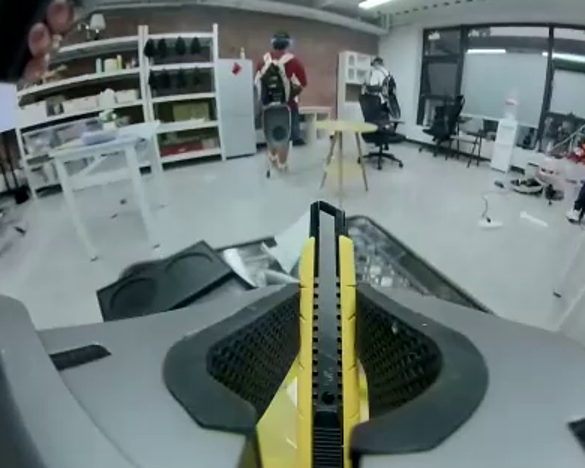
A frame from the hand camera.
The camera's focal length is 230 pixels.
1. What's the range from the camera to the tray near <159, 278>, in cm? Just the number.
34.7
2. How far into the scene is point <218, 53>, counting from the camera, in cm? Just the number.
284.5
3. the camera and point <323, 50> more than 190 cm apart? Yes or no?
Yes.
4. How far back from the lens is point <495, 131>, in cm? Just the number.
269.1
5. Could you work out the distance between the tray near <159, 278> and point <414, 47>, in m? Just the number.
5.469
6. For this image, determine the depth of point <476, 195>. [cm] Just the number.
198.7
